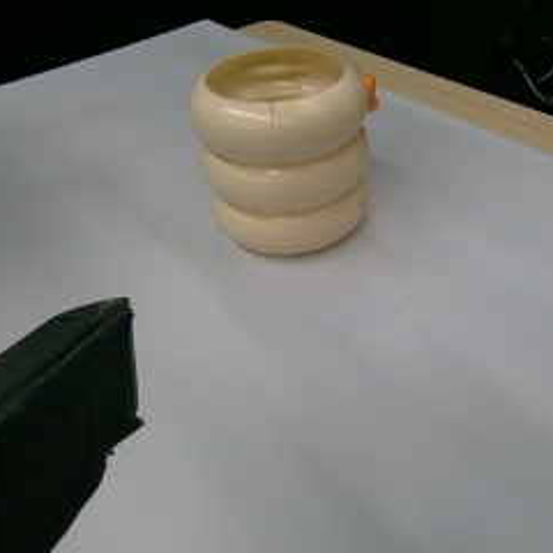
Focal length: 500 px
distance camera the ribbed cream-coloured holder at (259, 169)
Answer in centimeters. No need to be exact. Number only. 27
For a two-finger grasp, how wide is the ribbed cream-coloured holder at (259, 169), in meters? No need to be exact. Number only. 0.09
